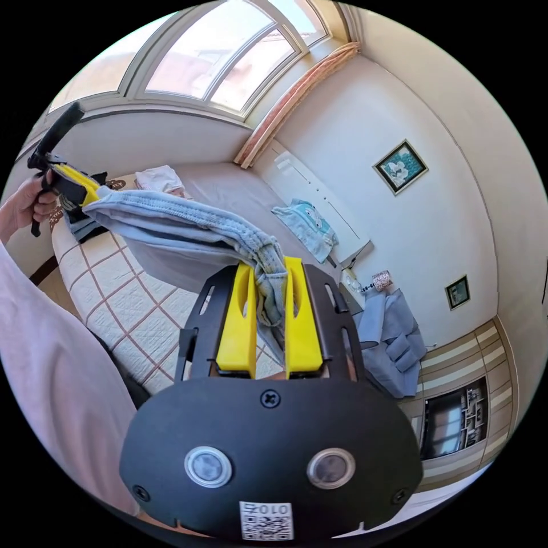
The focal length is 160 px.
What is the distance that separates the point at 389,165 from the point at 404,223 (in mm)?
805

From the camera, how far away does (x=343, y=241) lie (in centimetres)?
207.7

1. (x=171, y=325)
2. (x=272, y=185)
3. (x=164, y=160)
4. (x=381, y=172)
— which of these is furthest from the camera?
(x=272, y=185)

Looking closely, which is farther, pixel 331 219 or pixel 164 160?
pixel 331 219

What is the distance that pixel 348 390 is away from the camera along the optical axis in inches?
1.80

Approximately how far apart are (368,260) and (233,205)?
1946 mm

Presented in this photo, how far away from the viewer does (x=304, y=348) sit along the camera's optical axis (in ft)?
0.217

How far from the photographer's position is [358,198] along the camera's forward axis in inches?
70.82

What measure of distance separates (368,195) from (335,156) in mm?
683

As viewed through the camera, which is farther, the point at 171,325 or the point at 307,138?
the point at 307,138

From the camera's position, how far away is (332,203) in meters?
1.961

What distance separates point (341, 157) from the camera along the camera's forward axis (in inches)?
63.87

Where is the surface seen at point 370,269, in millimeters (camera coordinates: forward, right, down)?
(2135, 1442, -168)

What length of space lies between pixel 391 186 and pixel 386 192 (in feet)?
0.350

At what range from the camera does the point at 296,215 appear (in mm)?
1786

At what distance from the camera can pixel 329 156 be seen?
1669 millimetres

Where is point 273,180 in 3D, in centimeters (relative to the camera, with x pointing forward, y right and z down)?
(204.9, -0.6, -143.6)

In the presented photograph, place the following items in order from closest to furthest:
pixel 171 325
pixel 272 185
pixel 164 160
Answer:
pixel 171 325 → pixel 164 160 → pixel 272 185

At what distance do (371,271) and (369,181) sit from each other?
1276 millimetres

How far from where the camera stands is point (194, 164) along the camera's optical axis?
4.313 feet

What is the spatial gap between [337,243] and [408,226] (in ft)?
3.512

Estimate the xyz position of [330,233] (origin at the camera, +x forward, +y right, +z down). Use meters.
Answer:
(1.974, 0.745, -0.612)
